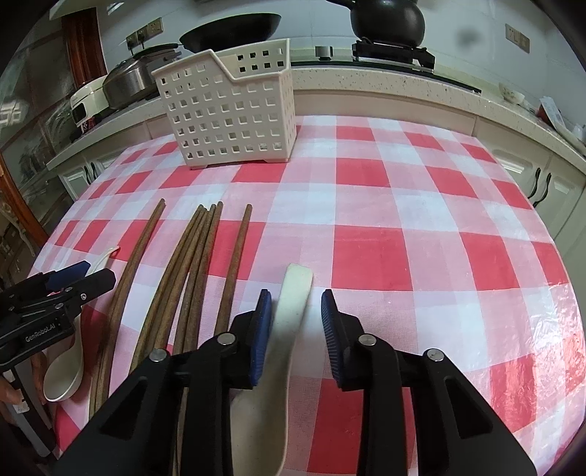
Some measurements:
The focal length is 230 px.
the cream spoon @ <289, 315> z-depth - 0.126 m
point <383, 149> depth estimate - 0.261 m
farther of point <423, 257> and point <252, 362> - Point <423, 257>
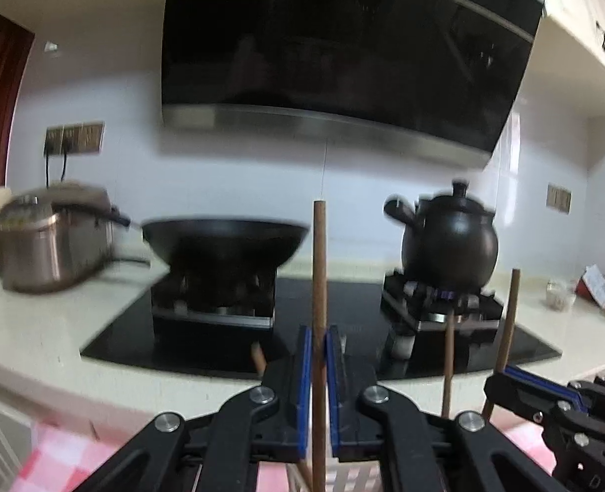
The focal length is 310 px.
the brown wooden chopstick @ <319, 256> z-depth - 0.126 m
the black hob @ <122, 331> depth estimate - 0.387 m
farther of the wok @ <226, 241> and the black clay pot @ <450, 241> - The black clay pot
